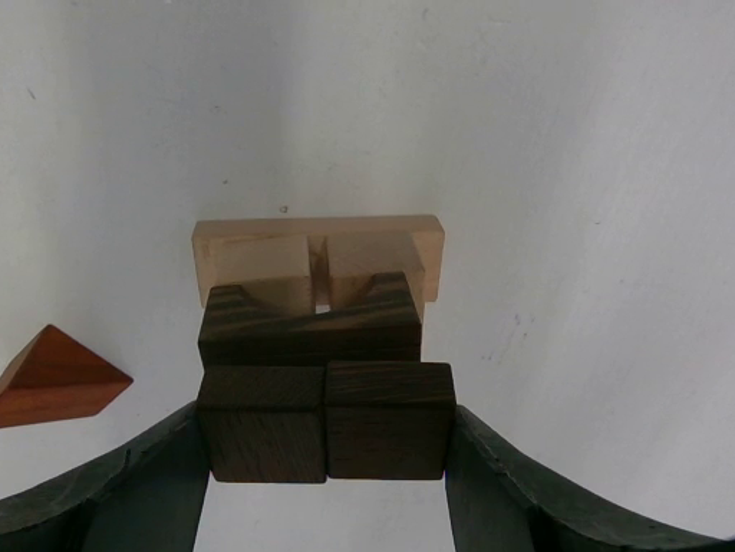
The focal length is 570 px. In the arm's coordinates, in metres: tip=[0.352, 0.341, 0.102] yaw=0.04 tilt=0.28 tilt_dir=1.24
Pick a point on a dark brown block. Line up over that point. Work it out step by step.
Dark brown block: at (310, 319)
Spot straight below the gripper: (327, 411)
Gap right in the image ~ -0.002 m
Gap up in the image ~ 0.017 m
Image right, in the arm's axes = (cos(yaw), sin(yaw)) = (cos(0.04), sin(0.04)) = (0.999, 0.040)
Image up, in the arm's axes = (-sin(yaw), cos(yaw)) = (-0.040, 0.999)
Move = gap right * image right + gap up * image up = -0.002 * (0.999, 0.040) + 0.017 * (-0.040, 0.999) = (-0.003, 0.017) m
New position = tip + move = (0.352, 0.341) + (-0.003, 0.017) = (0.349, 0.358) m
Distance to move = sqrt((-0.003)**2 + 0.017**2) = 0.017 m
Lined up to begin with (within 0.02 m)? 0.017 < 0.02, so yes
